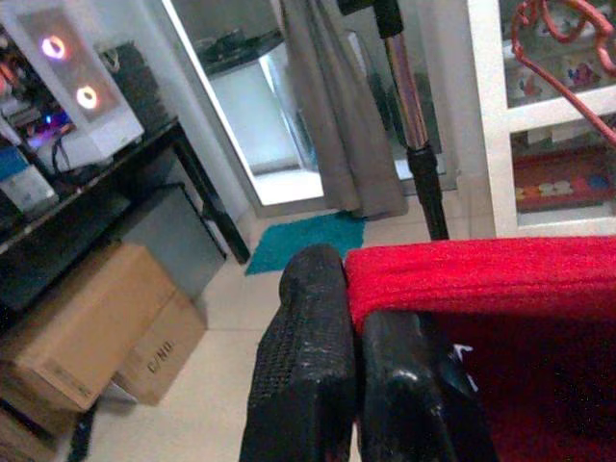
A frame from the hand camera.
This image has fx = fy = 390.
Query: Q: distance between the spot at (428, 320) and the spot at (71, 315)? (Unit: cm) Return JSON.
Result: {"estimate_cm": 121.0}
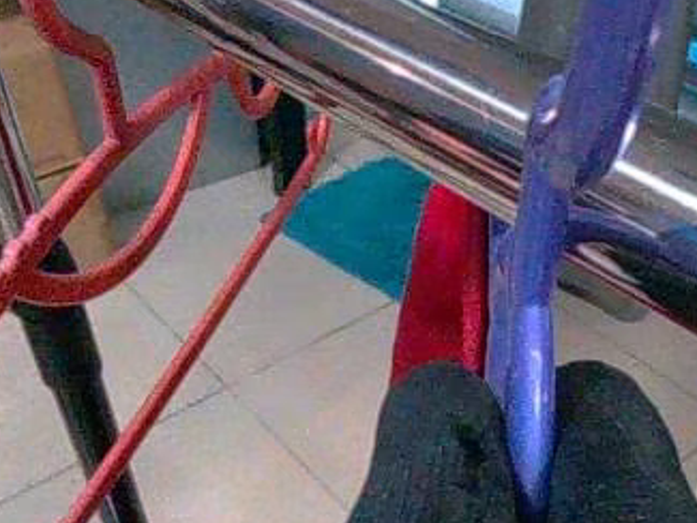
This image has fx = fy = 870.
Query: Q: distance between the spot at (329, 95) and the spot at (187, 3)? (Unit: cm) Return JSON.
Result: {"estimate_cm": 3.8}
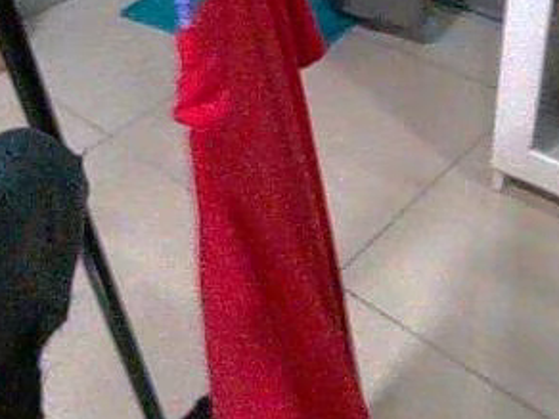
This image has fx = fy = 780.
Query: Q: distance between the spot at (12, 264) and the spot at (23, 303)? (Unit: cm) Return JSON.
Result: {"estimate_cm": 0.4}
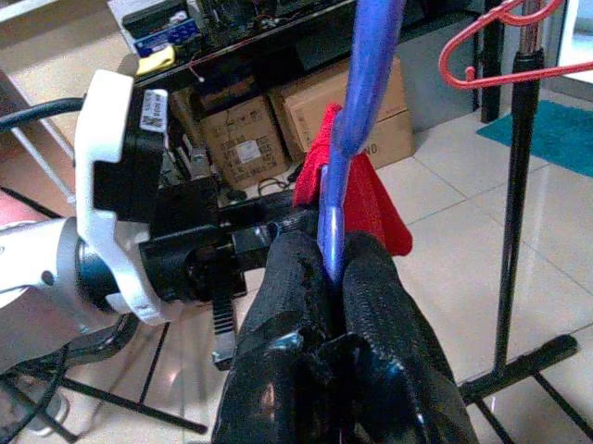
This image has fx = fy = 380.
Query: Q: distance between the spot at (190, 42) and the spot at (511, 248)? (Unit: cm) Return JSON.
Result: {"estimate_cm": 115.5}
